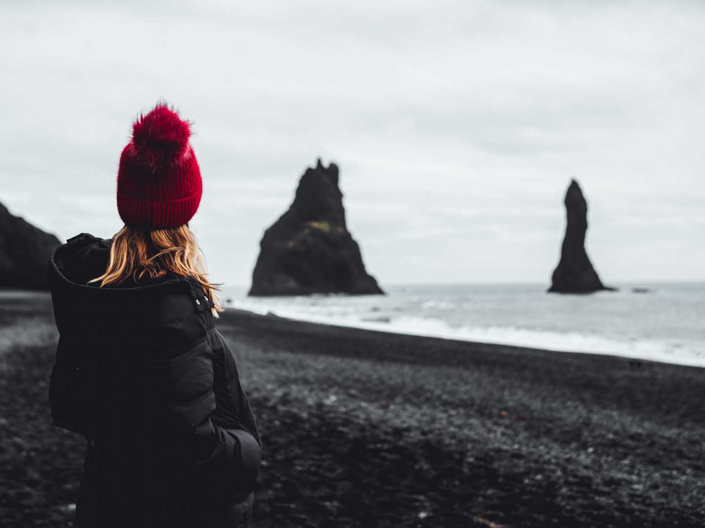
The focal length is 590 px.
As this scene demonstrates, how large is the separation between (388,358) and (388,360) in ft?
1.75

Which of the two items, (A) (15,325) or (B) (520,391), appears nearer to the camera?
(B) (520,391)

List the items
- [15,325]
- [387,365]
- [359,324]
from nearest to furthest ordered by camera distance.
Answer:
1. [387,365]
2. [15,325]
3. [359,324]

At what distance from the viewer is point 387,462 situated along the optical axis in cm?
788

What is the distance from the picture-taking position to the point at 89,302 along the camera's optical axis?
2074 millimetres

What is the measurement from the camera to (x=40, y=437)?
26.4 ft

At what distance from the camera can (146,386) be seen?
2.07m

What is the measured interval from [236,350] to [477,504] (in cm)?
1322

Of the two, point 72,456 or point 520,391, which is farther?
point 520,391

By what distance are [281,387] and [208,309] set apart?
1070 centimetres

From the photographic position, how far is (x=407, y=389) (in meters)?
13.3

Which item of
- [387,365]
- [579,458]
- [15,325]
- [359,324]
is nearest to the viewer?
[579,458]

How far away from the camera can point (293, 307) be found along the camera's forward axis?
203 feet

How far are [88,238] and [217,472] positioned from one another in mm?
1058

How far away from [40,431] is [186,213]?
24.7ft

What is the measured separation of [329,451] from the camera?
321 inches

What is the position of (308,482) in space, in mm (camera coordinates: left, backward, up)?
(516, -6902, -2555)

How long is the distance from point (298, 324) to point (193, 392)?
3160 cm

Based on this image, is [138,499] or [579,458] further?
[579,458]

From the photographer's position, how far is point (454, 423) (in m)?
10.3

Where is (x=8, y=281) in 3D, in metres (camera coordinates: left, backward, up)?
(35.93, -60.88, -1.82)

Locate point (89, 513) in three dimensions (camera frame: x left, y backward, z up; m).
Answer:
(1.02, -2.27, -0.97)

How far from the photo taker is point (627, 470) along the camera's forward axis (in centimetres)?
820
